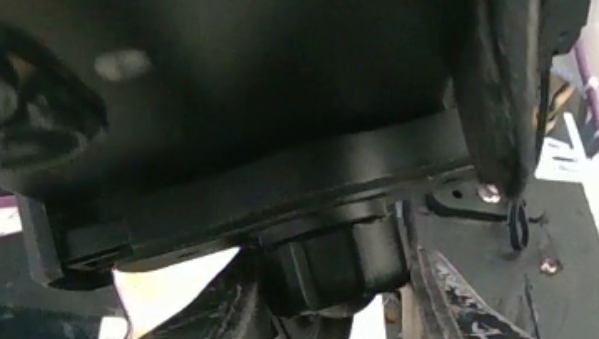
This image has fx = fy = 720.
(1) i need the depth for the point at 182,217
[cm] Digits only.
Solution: 12
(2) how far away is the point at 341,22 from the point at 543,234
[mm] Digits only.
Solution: 358
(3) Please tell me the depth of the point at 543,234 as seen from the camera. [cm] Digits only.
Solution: 40
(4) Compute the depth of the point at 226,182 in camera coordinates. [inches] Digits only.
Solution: 5
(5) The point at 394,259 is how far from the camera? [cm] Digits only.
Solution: 12
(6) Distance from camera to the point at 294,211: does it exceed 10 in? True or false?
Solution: false
